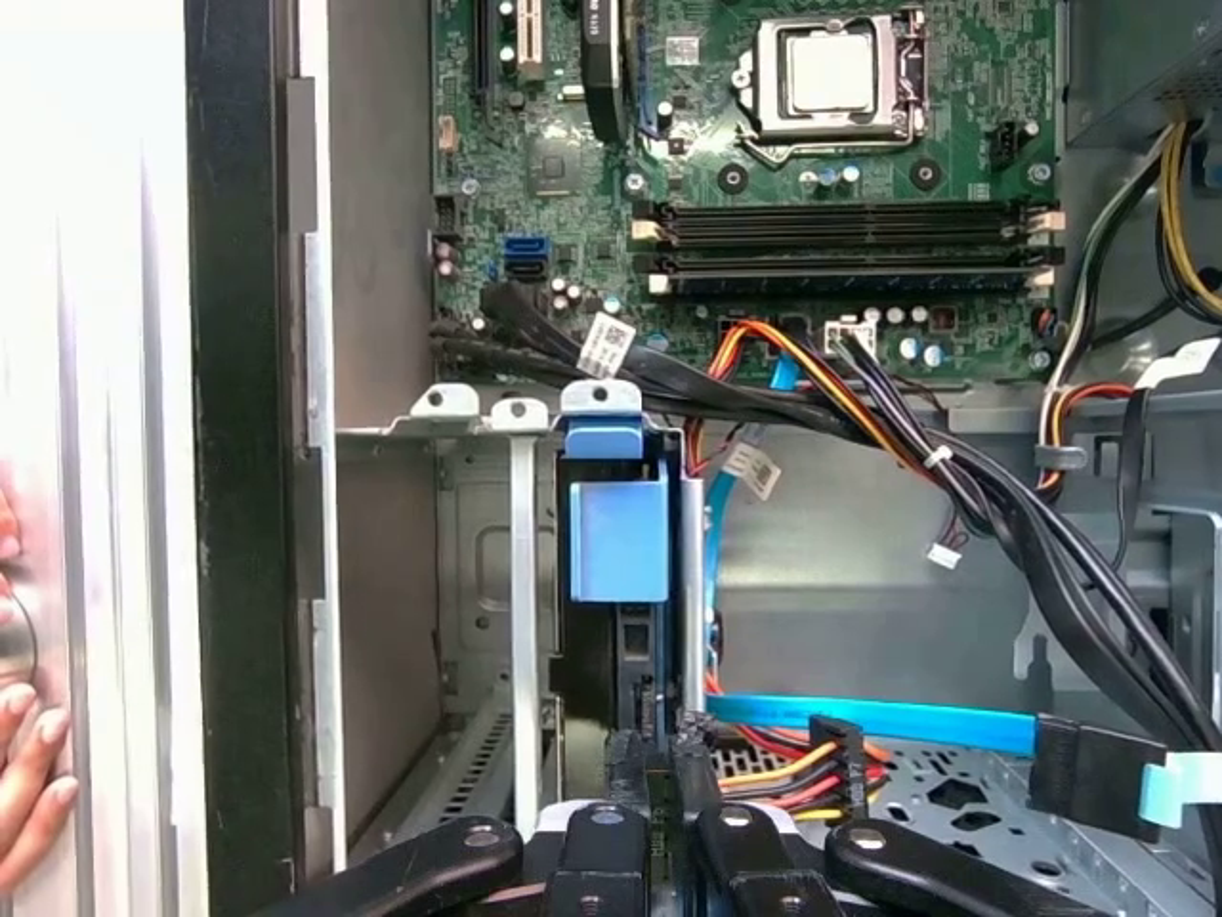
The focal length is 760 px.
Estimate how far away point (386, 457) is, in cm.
25.8
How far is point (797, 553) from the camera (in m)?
0.319
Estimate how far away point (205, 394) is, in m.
0.151
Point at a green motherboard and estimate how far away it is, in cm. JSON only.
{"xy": [520, 161], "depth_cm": 30.1}
